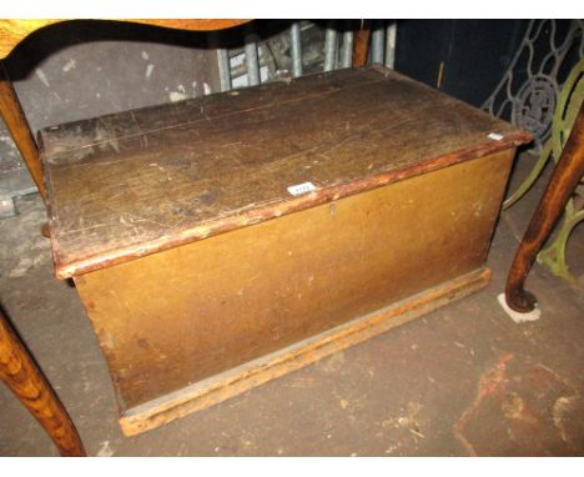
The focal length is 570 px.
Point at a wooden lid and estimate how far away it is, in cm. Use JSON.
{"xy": [245, 160], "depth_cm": 88.8}
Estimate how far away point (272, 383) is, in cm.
100.5
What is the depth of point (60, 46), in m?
1.30
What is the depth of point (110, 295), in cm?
77.0
